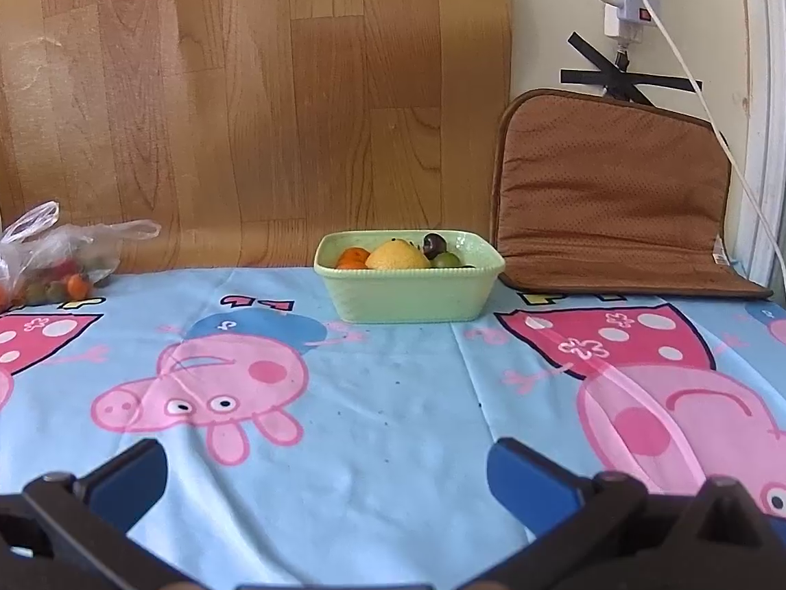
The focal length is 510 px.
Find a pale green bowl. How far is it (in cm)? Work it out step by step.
Position in the image: (409, 285)
Edge pixels: (322, 277), (498, 275)
Size in the image = √((498 - 322)² + (277 - 275)²) = 176 px
Real size ≈ 14.9 cm
Depth = focal length × real size / size in the image = 510 × 14.9 / 176 = 43.2 cm
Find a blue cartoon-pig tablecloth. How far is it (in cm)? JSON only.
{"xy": [389, 402], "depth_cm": 33.6}
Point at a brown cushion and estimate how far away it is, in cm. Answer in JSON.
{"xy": [608, 203], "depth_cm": 59.1}
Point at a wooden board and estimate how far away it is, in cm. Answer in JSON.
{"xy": [246, 80], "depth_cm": 57.1}
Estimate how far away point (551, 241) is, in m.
0.614
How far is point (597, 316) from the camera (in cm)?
44.2
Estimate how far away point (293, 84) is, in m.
0.568
